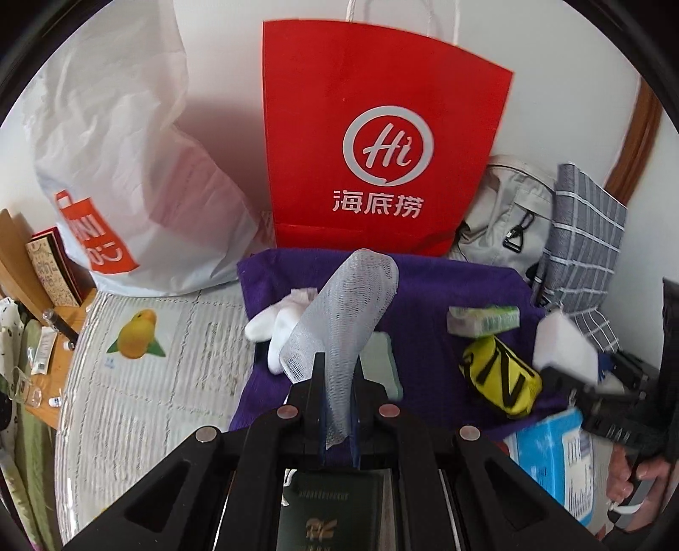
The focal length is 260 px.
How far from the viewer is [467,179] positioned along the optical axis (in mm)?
234

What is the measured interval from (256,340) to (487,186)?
0.33 m

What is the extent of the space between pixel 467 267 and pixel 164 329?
37.2 centimetres

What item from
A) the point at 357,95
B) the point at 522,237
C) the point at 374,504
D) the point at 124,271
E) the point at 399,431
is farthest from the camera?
the point at 522,237

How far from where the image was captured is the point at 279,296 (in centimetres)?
25.9

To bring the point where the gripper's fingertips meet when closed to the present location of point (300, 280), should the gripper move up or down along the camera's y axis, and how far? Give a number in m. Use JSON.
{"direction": "up", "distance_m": 0.050}

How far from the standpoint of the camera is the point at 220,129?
0.27m

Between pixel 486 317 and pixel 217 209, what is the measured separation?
0.934 ft

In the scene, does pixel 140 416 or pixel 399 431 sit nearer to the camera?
pixel 399 431

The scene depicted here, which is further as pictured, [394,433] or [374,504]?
[374,504]

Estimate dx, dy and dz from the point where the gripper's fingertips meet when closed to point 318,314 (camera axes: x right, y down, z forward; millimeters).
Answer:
(-9, -25, 2)

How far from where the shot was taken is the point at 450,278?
12.05 inches

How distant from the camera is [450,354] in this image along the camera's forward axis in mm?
257

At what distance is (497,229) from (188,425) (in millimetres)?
430

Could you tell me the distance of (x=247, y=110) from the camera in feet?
0.83

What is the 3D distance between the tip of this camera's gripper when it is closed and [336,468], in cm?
8.0

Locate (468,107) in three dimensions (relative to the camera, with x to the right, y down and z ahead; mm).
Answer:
(122, -171, 170)

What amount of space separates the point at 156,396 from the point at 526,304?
439 mm

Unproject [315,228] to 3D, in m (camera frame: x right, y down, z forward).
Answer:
(-0.022, -0.076, 0.290)

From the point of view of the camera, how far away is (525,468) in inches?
6.78

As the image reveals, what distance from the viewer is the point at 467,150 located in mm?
206

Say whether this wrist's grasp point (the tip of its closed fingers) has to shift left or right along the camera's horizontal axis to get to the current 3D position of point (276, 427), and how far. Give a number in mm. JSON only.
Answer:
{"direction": "left", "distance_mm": 17}

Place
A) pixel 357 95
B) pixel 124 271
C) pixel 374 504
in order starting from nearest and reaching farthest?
1. pixel 374 504
2. pixel 357 95
3. pixel 124 271

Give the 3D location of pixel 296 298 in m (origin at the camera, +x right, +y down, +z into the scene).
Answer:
(-0.038, 0.003, 0.256)

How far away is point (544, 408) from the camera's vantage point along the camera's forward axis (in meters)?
0.19

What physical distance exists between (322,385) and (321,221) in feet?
0.73

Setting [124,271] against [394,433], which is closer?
[394,433]
